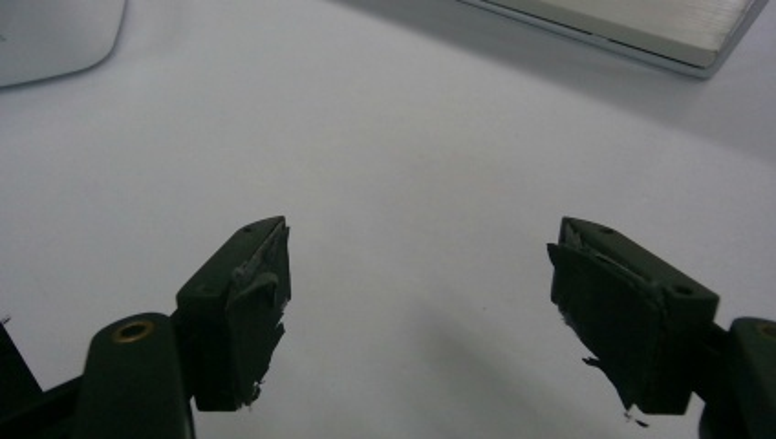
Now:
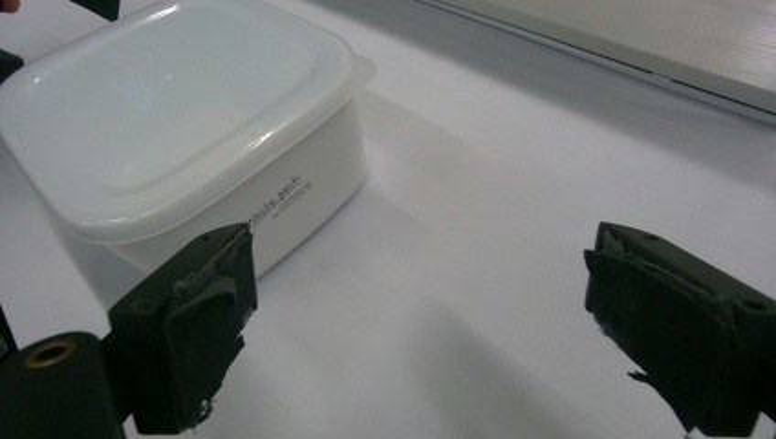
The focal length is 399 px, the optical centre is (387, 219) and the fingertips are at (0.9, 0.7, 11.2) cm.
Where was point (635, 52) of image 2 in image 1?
[575, 14]
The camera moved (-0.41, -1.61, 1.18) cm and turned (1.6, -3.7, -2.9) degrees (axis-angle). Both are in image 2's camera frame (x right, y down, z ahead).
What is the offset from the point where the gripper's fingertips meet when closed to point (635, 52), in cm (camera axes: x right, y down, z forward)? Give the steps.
Match in image 1: (575, 14)
Lens distortion: small
Without the rotation = (575, 14) rotated by (-1.6, 3.7, 2.9) degrees = (615, 32)
Shift in x = 615 - 635 = -20 px
Pixels from centre = 615 - 387 = 228 px
Depth = (focal length · move right - pixels from centre · move ahead) / shift = (399 · (-0.41) - 228 · 1.18) / (-20) = (-163.59 - 269.04) / (-20) = -432.63 / (-20) = 21.6 cm
Right of the camera ≈ 13.6 cm
Down from the camera ≈ -9.1 cm
Offset = (right, down, depth) - fingertips = (13.6, -9.1, 21.6) - (0.9, 0.7, 11.2) = (12.7, -9.8, 10.4) cm
Would the fingertips close on that exact spot? no
